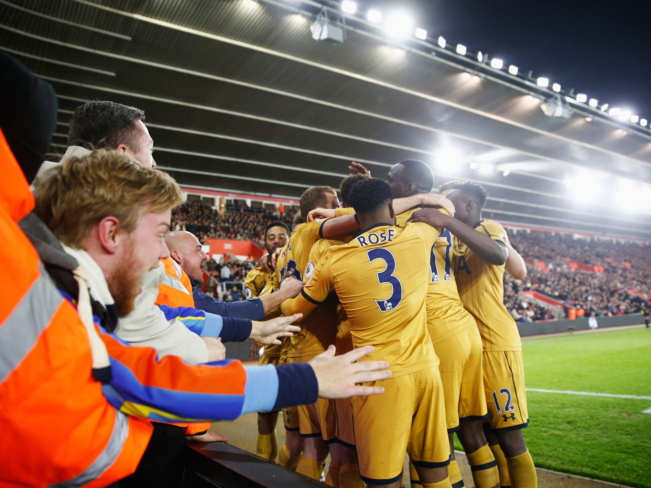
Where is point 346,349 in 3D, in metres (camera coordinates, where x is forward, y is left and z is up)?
(2.95, -0.16, -0.78)

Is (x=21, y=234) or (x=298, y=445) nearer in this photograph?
(x=21, y=234)

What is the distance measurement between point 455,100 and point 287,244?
60.9 ft

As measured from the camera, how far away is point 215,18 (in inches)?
545

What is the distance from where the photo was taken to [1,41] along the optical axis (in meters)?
13.5

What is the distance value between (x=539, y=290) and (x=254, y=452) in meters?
32.5

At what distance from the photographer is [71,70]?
15188 mm

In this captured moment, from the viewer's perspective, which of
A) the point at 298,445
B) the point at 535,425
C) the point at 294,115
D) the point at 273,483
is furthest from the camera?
the point at 294,115

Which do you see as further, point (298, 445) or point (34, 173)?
point (298, 445)

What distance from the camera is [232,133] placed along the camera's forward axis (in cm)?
2006

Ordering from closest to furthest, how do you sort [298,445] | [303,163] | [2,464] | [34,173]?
[2,464] → [34,173] → [298,445] → [303,163]

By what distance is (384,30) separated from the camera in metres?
15.8

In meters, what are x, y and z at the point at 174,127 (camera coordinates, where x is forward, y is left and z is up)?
(18.97, 7.24, 5.57)

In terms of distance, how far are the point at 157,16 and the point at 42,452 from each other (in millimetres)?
15994

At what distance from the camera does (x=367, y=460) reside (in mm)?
2207

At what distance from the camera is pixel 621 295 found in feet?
111

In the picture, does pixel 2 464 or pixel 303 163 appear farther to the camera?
pixel 303 163

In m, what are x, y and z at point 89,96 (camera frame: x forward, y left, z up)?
(16.45, 9.78, 6.14)

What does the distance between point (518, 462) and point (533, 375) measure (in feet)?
23.8

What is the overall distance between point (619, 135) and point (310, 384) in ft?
104

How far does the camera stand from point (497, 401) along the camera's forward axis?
301 centimetres

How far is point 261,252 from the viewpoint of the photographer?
2314 centimetres

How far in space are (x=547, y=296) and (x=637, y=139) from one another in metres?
12.5
